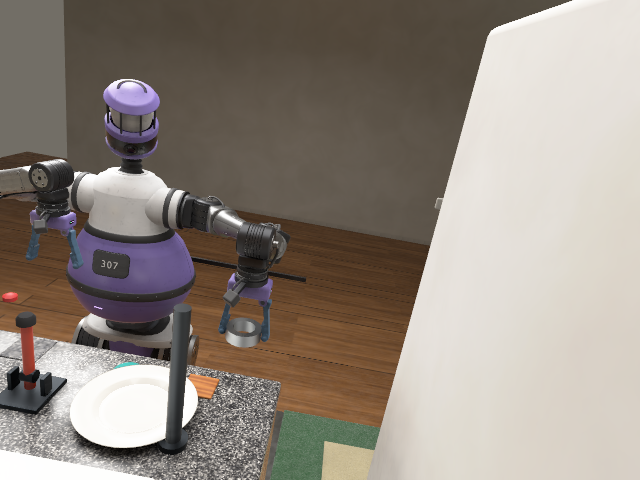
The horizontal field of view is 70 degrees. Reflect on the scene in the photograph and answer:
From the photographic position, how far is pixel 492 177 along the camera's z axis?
618 millimetres

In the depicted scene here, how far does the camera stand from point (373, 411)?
2.466 metres

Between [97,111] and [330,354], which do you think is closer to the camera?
[330,354]

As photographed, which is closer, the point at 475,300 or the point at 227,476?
the point at 475,300

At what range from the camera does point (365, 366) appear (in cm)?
284.1

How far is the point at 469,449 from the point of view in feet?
1.730

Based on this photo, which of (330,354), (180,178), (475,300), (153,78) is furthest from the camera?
(180,178)

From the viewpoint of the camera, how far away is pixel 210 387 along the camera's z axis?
1.101 m

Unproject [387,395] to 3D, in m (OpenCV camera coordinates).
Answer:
(0.389, 0.895, 2.613)

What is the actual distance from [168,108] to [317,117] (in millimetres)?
1634

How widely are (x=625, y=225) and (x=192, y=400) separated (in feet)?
3.111

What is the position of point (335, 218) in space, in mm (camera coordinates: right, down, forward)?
(179, -249, 5249)

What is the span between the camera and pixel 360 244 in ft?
16.133

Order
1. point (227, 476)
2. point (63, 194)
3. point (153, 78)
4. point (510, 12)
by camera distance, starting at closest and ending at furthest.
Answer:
point (227, 476), point (63, 194), point (510, 12), point (153, 78)

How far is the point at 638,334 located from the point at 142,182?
1358 millimetres

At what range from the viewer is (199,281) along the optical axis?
11.524 ft

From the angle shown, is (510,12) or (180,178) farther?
(180,178)

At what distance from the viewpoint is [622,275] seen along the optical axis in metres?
0.319

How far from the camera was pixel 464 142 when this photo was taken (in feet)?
2.593

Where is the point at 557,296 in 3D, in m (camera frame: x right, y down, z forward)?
(0.209, 0.050, 0.399)

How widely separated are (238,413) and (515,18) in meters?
4.743

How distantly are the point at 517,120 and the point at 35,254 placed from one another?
1105 millimetres

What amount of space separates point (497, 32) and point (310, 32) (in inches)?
168.84
